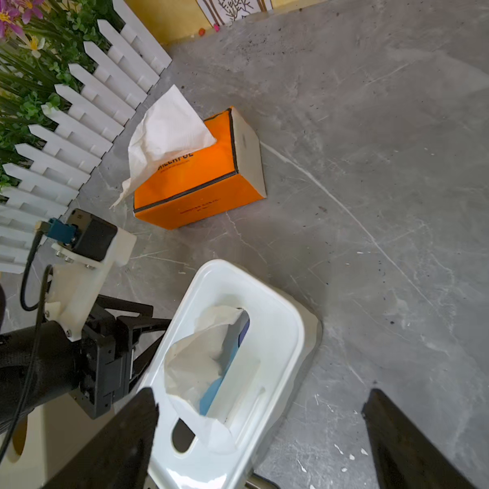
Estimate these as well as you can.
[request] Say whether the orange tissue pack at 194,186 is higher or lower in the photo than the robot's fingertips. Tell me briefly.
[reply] The orange tissue pack at 194,186 is higher in the photo.
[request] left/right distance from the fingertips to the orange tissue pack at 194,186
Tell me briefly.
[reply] From here, 0.072 m to the left.
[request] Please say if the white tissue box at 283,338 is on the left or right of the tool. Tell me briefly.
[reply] From what I can see, right.
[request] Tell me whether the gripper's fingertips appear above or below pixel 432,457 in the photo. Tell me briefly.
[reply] In the photo, the gripper's fingertips are above pixel 432,457.
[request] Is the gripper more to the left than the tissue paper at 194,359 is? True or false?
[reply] false
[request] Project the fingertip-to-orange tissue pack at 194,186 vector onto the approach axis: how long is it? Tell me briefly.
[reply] Approx. 0.250 m.
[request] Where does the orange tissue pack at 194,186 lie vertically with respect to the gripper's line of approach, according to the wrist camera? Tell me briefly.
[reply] 0.003 m up in the tool frame.
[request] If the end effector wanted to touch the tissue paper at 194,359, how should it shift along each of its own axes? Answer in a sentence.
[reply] The fingertips will meet the tissue paper at 194,359 after a gripper-frame move of 0.052 m to the left, 0.094 m down and 0.102 m forward.
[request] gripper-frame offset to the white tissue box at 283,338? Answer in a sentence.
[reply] You'd move 0.023 m to the right, 0.084 m down and 0.115 m forward.
